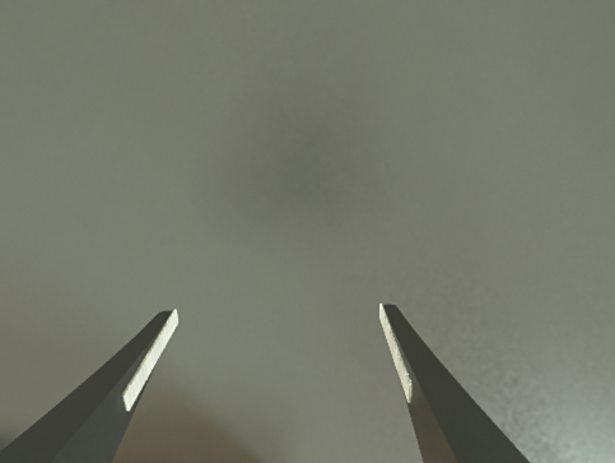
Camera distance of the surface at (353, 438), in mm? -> around 194mm
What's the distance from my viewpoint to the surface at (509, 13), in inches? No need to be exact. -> around 5in
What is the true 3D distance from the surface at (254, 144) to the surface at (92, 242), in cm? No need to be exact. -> around 8cm
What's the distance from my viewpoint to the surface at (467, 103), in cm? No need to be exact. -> around 14cm
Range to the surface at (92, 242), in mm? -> around 161mm
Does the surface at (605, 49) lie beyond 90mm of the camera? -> yes
